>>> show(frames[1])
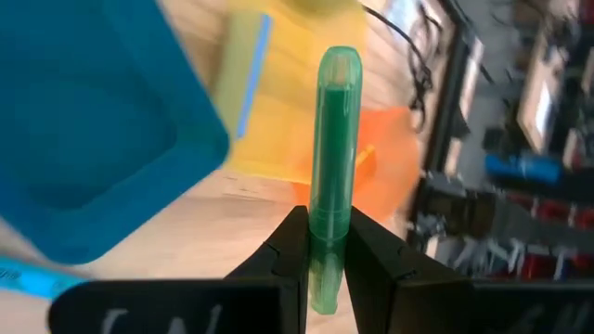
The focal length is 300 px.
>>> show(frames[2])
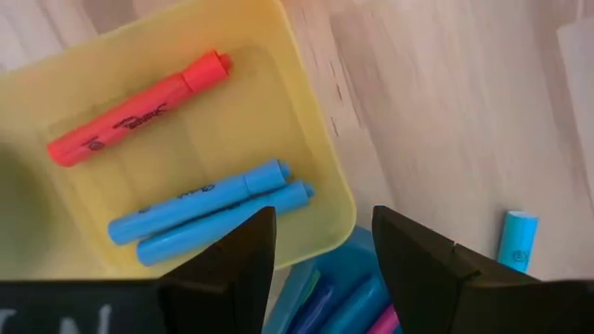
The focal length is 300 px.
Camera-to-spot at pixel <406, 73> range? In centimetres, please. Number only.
19.8

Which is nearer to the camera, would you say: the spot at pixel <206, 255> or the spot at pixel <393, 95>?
spot at pixel <206, 255>

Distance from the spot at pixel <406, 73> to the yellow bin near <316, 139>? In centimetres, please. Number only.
7.4

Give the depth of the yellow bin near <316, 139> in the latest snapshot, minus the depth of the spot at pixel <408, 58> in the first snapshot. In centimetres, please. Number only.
-29.9

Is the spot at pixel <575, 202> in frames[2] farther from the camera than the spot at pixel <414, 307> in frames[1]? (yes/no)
yes

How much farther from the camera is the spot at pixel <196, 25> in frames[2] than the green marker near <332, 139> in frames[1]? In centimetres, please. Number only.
10.9

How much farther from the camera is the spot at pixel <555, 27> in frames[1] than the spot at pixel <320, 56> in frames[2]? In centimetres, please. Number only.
130.3

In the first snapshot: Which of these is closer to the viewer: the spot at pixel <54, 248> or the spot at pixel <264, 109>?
spot at pixel <54, 248>

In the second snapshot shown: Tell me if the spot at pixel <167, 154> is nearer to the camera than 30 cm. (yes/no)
yes

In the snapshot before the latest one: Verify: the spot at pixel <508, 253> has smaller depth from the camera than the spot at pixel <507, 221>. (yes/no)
no

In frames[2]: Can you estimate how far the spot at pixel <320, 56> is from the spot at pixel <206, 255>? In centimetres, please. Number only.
15.9

